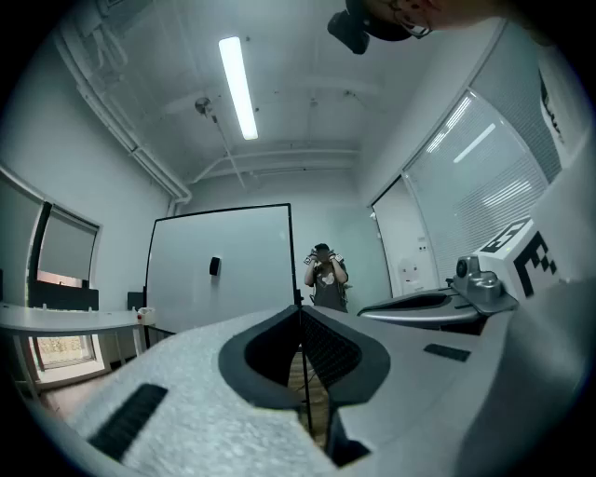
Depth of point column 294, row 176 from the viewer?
261.0 centimeters
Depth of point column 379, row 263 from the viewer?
212.9 centimeters
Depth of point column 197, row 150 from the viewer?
193.9 centimeters
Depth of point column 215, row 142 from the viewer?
188.6 centimeters
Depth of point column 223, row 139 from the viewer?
144.7 centimeters
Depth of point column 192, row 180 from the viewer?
221.0 centimeters
